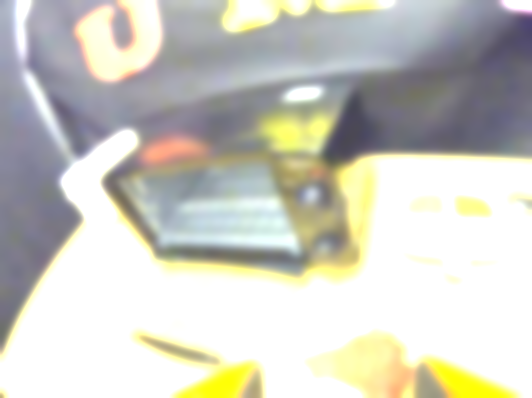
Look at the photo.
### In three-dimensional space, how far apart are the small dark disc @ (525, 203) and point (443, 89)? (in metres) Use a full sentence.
As the crow flies, the small dark disc @ (525, 203) to point (443, 89) is 0.321 meters.

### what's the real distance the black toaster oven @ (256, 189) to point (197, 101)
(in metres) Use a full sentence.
A straight line from the black toaster oven @ (256, 189) to point (197, 101) would be 0.375 meters long.

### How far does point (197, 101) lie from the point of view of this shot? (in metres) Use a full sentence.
In this image, the depth of point (197, 101) is roughly 0.736 meters.

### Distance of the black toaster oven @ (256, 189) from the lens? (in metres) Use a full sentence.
Along the camera's viewing axis, the black toaster oven @ (256, 189) is 0.530 meters out.

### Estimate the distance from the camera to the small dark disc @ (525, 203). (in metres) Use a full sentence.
From the lens, the small dark disc @ (525, 203) is about 0.352 meters away.

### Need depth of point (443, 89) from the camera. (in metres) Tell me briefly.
From the lens, point (443, 89) is about 0.522 meters away.

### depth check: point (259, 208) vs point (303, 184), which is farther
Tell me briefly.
For point (259, 208) versus point (303, 184), the deeper object is point (259, 208).

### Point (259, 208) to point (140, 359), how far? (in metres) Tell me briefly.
Going straight from point (259, 208) to point (140, 359) covers 0.321 meters.

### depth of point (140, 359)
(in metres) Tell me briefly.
Point (140, 359) appears at a camera distance of 0.359 meters.

